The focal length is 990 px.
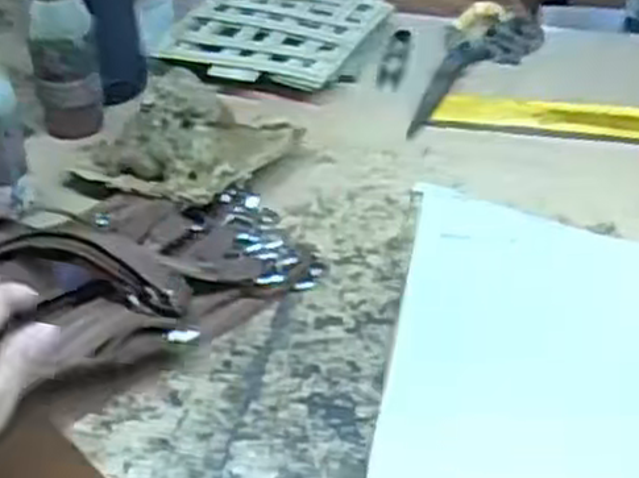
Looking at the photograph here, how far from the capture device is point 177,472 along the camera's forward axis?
0.537 metres

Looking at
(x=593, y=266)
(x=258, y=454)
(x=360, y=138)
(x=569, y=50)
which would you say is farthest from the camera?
(x=569, y=50)

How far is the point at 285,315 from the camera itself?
2.098ft

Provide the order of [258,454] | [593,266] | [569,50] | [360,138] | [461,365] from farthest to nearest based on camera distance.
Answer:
1. [569,50]
2. [360,138]
3. [593,266]
4. [461,365]
5. [258,454]

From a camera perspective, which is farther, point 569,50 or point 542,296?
point 569,50

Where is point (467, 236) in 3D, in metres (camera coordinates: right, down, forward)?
(0.104, -0.002, 0.708)

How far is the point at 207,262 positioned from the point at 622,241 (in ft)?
0.956

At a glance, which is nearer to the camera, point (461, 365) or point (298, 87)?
point (461, 365)

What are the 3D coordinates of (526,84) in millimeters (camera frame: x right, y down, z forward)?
(184, -137, 901)

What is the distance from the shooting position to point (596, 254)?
693 millimetres

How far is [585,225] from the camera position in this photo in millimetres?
744

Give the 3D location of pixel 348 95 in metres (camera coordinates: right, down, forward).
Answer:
(0.025, -0.127, 0.889)

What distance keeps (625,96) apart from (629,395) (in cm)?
36.3

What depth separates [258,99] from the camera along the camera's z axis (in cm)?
86.2

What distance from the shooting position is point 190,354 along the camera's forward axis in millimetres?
604

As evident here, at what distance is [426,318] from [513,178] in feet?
0.628

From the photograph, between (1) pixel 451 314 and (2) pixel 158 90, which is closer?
(1) pixel 451 314

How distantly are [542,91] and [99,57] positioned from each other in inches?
15.30

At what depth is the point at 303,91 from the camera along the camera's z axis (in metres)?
0.874

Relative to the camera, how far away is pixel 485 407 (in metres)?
0.579

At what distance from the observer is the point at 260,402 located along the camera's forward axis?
58.0cm

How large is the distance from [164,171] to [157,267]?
124 millimetres

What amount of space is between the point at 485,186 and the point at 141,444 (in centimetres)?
35.2
